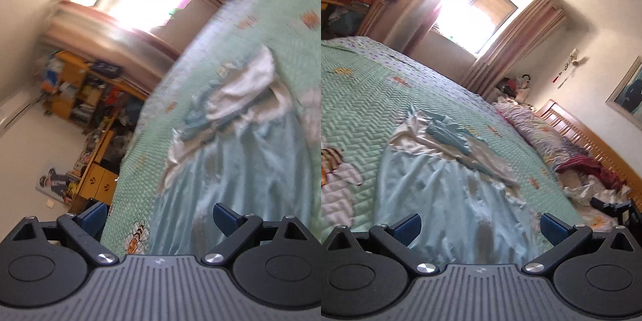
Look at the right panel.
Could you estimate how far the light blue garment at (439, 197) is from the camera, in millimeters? about 328mm
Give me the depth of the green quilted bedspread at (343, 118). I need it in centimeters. about 30.4cm
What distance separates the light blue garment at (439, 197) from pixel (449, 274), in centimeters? about 28.3cm
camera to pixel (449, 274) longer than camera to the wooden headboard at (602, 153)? no
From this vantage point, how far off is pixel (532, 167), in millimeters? about 982mm
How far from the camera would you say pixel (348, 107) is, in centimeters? about 34.0cm
